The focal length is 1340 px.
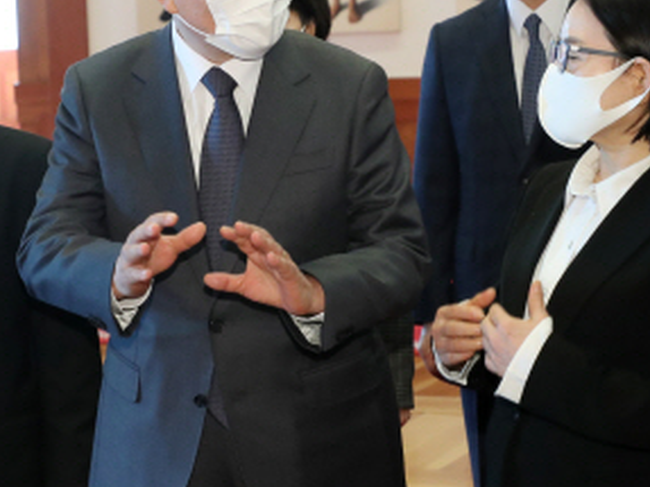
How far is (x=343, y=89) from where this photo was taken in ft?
8.00

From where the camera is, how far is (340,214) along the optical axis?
2.43m

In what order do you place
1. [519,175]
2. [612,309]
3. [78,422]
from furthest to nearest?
1. [519,175]
2. [78,422]
3. [612,309]

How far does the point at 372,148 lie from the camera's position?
2443 millimetres

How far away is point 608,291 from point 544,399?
216mm

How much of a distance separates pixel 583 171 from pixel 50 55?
6.63 m

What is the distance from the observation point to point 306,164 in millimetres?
2380

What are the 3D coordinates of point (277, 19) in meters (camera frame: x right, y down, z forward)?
(-0.09, -0.41, 2.46)

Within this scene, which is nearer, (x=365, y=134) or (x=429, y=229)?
(x=365, y=134)

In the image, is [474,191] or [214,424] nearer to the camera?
[214,424]

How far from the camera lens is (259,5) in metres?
2.42

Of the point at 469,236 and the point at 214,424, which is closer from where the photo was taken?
the point at 214,424

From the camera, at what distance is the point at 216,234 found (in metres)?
2.38

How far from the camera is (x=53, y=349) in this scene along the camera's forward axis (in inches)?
105

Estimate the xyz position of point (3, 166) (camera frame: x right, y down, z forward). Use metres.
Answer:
(-0.65, -0.15, 2.69)

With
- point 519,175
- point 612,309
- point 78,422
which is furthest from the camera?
point 519,175

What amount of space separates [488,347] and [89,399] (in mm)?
886

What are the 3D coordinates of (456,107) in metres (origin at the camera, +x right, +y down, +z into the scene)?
(0.34, -0.35, 3.48)

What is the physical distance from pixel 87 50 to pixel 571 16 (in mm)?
6503

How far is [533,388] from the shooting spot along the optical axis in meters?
2.10

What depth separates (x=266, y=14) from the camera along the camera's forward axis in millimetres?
2430

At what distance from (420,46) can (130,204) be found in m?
5.80

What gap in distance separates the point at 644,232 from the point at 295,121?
25.4 inches
